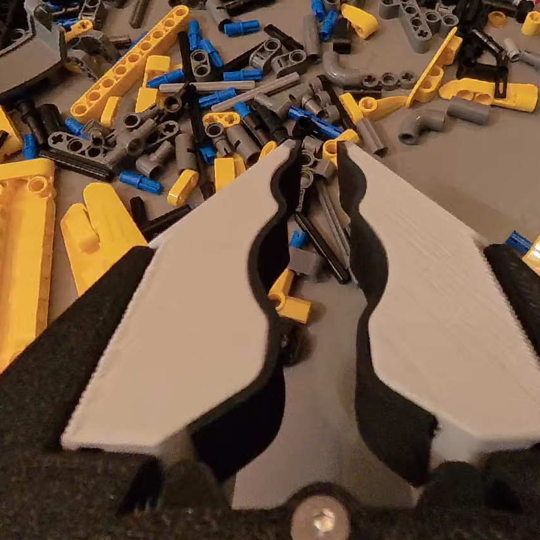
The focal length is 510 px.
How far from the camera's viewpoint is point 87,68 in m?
0.213

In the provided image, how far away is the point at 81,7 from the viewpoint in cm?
23.3

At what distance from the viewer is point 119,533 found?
0.058 metres

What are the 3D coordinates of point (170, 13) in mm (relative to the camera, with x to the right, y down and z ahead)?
(-44, -117, 223)

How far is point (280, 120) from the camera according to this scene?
20.1 cm

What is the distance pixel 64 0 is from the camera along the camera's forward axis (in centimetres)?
23.1

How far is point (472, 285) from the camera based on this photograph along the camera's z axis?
8.5 centimetres

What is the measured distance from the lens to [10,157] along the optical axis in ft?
0.696

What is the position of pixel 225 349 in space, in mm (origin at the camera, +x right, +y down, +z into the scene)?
(-6, 10, 79)

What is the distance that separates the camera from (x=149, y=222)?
194 millimetres

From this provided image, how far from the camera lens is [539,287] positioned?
0.275 feet
